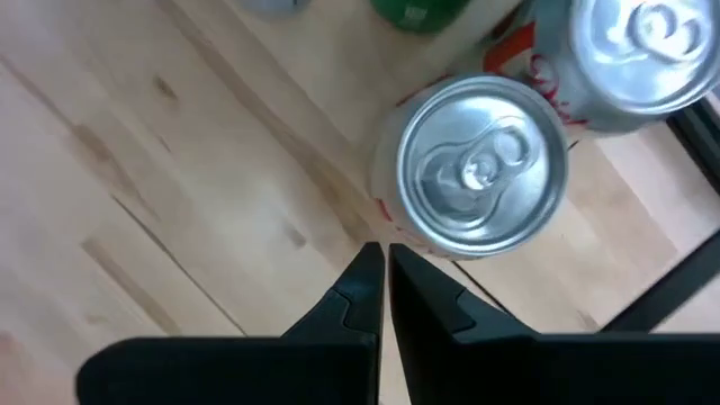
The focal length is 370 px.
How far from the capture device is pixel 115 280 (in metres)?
0.277

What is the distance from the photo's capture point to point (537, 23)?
11.7cm

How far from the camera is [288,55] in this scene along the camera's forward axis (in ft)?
0.731

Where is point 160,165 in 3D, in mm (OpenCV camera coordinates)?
(-147, -25, 270)

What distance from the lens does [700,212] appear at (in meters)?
0.288

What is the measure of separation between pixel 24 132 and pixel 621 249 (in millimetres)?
464

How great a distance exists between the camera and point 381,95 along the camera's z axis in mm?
226

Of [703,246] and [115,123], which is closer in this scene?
[115,123]

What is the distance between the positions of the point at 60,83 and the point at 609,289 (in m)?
0.449

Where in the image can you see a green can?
(419, 14)

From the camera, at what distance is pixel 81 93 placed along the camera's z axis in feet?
0.862

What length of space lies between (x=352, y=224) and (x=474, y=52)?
0.475ft

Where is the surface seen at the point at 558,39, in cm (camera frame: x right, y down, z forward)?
(6.1, -4.9, 11.1)

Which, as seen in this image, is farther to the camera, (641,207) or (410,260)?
(641,207)

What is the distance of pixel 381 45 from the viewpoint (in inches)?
8.78

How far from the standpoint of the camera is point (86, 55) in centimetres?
26.0

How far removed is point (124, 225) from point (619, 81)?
12.16 inches

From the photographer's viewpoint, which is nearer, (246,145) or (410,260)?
(410,260)
